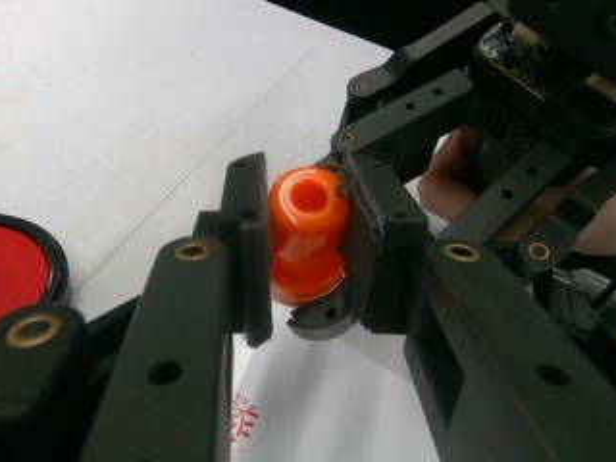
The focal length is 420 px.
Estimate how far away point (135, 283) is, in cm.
17.8
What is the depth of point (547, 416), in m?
0.043
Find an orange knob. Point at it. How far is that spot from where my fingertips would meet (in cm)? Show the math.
Where the fingertips would meet: pixel (293, 213), depth ≈ 10.8 cm
Orange knob: pixel (307, 208), depth ≈ 9.8 cm
Ahead = object depth - fingertip depth = 9.8 - 10.8 = -1.0 cm
Right of the fingertips ≈ 0.3 cm
Down from the fingertips ≈ -0.1 cm
Distance = sqrt(ahead^2 + right^2 + down^2) = sqrt((-1.0)^2 + 0.3^2 + (-0.1)^2) = 1.0 cm
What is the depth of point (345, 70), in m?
0.365
